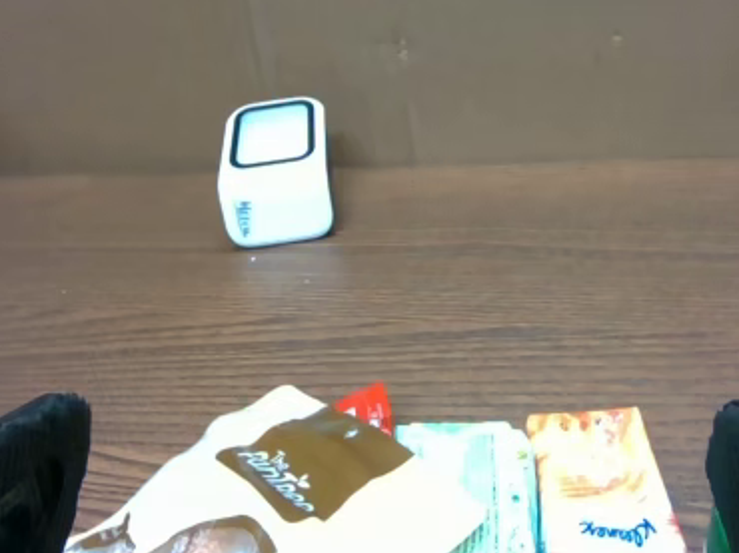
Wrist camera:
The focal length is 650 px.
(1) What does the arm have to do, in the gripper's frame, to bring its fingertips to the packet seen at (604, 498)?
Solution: right: 80 mm / down: 147 mm / forward: 113 mm
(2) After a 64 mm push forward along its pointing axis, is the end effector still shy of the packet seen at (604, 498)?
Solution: yes
